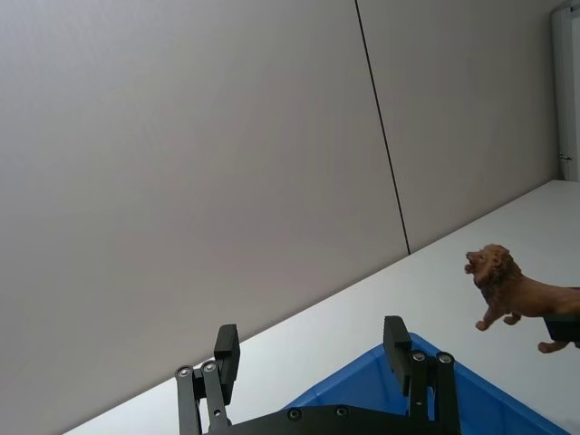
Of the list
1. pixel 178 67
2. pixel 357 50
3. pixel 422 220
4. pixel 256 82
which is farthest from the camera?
pixel 422 220

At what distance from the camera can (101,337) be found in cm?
49.4

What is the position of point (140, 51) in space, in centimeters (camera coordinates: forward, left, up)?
(45.5, 19.5, 20.7)

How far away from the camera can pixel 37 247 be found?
446mm

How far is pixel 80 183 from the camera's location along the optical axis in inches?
17.86

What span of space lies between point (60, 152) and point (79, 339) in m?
0.252

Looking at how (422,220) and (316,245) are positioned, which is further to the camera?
(422,220)

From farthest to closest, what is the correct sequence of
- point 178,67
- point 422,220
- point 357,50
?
1. point 422,220
2. point 357,50
3. point 178,67

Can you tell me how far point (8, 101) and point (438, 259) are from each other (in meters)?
0.668

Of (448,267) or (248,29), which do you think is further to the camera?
(448,267)

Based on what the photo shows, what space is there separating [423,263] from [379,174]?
17.9 centimetres

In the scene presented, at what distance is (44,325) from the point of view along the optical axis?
46.3 cm

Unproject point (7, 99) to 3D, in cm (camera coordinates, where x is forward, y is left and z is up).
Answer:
(41.1, 33.0, 13.1)

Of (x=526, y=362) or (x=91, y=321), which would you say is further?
(x=91, y=321)

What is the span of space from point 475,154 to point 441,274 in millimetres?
276

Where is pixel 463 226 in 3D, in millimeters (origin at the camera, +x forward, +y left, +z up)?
(736, -356, -29)

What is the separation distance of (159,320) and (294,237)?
241mm

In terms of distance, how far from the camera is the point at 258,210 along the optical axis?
0.556 metres

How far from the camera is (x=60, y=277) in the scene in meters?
0.462

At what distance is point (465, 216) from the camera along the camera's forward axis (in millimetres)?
733

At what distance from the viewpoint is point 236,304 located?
1.863 ft

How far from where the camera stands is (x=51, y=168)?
0.438 metres

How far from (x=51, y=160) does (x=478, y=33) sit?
0.735 metres
